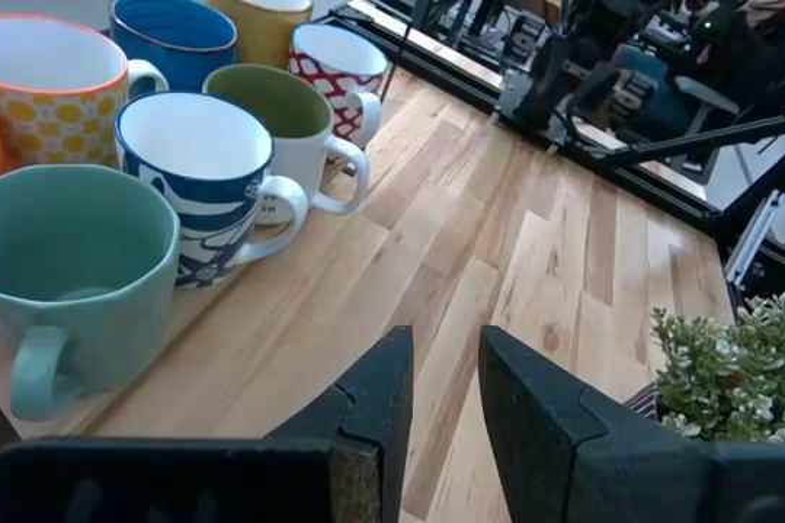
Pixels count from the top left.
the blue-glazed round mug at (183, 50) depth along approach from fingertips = 25.8 cm
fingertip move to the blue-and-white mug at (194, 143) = 13.1 cm to the left, 3.1 cm up, 17.4 cm forward
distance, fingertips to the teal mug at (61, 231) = 24.0 cm
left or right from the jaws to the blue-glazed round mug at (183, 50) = left
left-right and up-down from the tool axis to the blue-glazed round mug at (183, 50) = 16.7 cm to the left, 8.6 cm up
